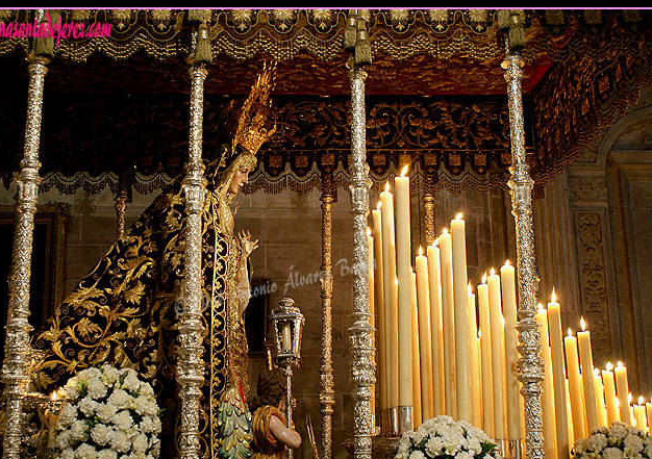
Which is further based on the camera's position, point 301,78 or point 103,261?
point 301,78

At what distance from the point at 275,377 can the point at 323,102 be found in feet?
6.41

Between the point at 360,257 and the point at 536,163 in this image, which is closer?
the point at 360,257

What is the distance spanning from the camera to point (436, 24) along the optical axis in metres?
4.03

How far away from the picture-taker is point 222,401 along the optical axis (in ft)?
12.2

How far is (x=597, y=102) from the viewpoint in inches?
183

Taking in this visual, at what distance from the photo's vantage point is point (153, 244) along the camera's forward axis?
13.4 ft

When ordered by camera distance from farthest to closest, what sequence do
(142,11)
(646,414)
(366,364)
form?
(646,414)
(142,11)
(366,364)

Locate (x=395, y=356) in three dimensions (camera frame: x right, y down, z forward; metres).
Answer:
(0.32, 0.59, 3.68)

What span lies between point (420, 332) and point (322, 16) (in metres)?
1.63

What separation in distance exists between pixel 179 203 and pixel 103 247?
9.28ft

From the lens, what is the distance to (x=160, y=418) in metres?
3.70

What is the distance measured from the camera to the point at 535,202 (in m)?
6.81

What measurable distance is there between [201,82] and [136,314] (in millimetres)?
1177

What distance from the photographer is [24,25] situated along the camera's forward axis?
386 centimetres

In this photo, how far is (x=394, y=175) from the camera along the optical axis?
244 inches

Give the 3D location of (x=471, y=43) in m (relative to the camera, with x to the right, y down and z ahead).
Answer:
(0.76, -0.97, 4.20)

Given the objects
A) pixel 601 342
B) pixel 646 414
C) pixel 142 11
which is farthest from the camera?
pixel 601 342

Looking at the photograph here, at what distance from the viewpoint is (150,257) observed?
405 cm

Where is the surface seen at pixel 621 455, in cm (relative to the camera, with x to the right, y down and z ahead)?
(129, 99, 352)

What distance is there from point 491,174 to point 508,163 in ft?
0.57

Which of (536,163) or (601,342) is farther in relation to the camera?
(601,342)

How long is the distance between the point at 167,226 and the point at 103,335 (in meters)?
0.64
